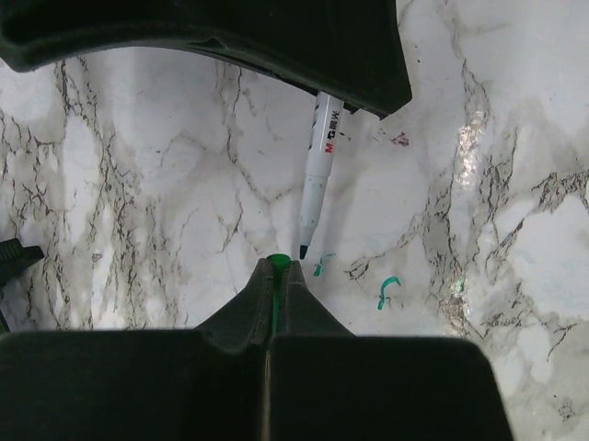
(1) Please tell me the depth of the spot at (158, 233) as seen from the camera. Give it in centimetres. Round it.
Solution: 20
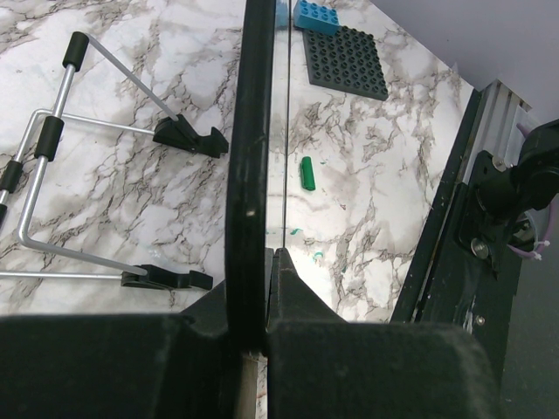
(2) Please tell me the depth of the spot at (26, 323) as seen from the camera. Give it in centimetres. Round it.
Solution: 3
